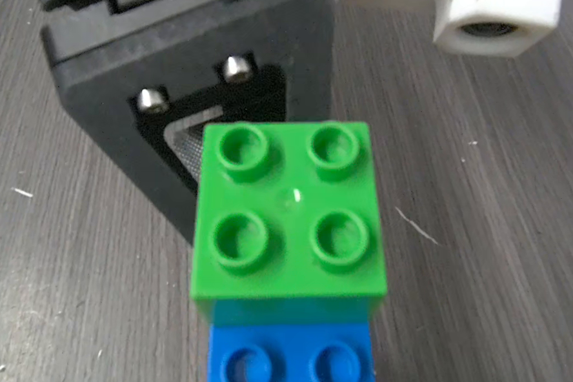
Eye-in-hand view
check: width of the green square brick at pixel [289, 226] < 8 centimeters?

yes

